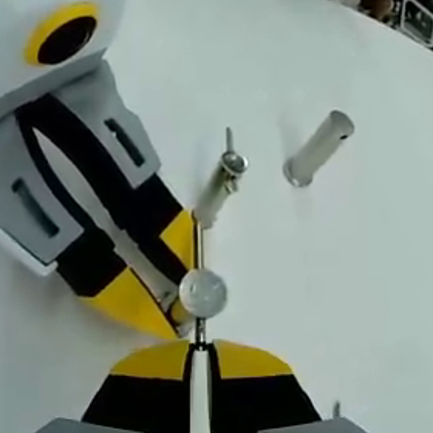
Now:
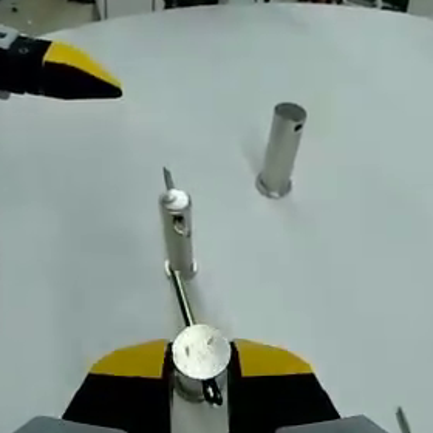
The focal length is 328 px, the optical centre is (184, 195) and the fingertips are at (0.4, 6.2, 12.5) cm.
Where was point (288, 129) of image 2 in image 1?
[334, 134]
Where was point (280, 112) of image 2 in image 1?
[333, 117]
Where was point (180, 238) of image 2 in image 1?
[222, 194]
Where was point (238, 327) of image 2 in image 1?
[235, 286]
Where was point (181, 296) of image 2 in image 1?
[197, 241]
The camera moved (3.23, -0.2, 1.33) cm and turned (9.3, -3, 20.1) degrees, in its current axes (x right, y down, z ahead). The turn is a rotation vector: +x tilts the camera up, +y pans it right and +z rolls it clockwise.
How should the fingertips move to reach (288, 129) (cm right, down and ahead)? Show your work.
In image 1: (334, 134)
Lens distortion: too large to triangulate
Depth ≈ 17.7 cm
Right of the camera ≈ 5.9 cm
Down from the camera ≈ -3.8 cm
From the fingertips = (right, down, depth) - fingertips = (5.9, -3.8, 17.7) - (0.4, 6.2, 12.5) = (5.5, -10.0, 5.2) cm
Is that point where the fingertips would close? no
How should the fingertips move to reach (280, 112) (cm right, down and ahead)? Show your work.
In image 1: (333, 117)
Lens distortion: too large to triangulate
Depth ≈ 17.7 cm
Right of the camera ≈ 5.5 cm
Down from the camera ≈ -4.8 cm
From the fingertips = (right, down, depth) - fingertips = (5.5, -4.8, 17.7) - (0.4, 6.2, 12.5) = (5.1, -11.0, 5.2) cm
Is that point where the fingertips would close? no
